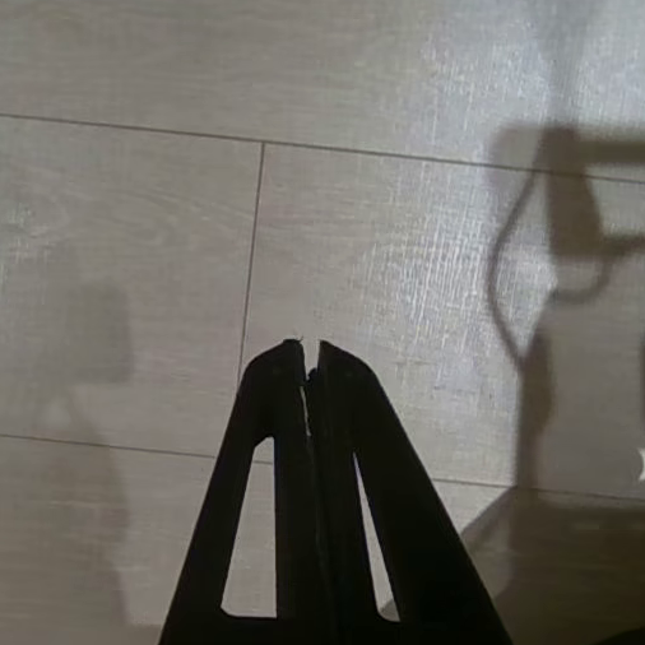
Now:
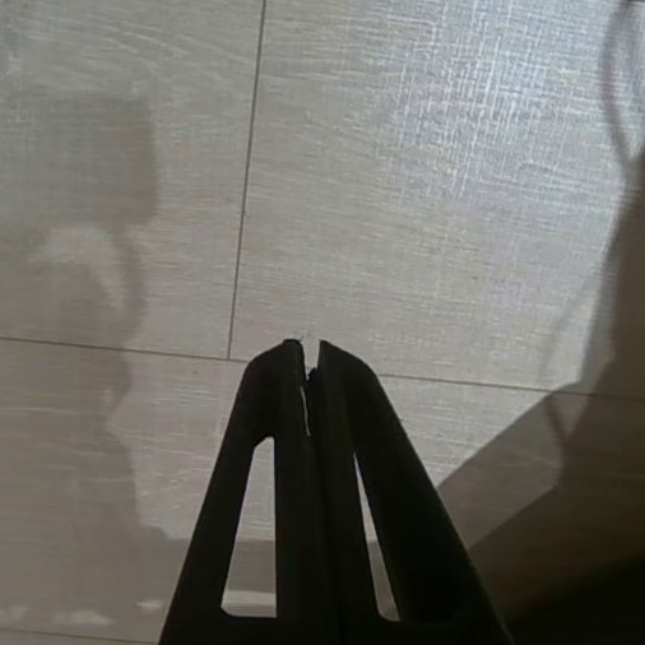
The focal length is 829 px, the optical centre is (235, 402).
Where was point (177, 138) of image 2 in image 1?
[191, 274]
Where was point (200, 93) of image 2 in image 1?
[210, 240]
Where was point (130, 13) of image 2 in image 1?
[157, 181]
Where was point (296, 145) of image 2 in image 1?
[285, 281]
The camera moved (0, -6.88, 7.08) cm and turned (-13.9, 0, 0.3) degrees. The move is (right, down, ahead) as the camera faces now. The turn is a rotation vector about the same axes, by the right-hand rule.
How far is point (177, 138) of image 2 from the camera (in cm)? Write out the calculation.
In image 1: (191, 274)
Lens distortion: small
With the camera's turn undone = (191, 274) rotated by (13.9, 0, -0.3) degrees = (187, 56)
Shift in y = 56 - 138 = -82 px
Pixels from centre = 56 - 402 = -346 px
Depth = (focal length * move down - pixels from centre * move ahead) / shift = (829 * (-6.88) - (-346) * 7.08) / (-82) = (-5703.52 - (-2449.68)) / (-82) = -3253.84 / (-82) = 39.7 cm
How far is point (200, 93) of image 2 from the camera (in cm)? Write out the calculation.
In image 1: (210, 240)
Lens distortion: small
With the camera's turn undone = (210, 240) rotated by (13.9, 0, -0.3) degrees = (206, 16)
Shift in y = 16 - 93 = -77 px
Pixels from centre = 16 - 402 = -386 px
Depth = (focal length * move down - pixels from centre * move ahead) / shift = (829 * (-6.88) - (-386) * 7.08) / (-77) = (-5703.52 - (-2732.88)) / (-77) = -2970.64 / (-77) = 38.6 cm
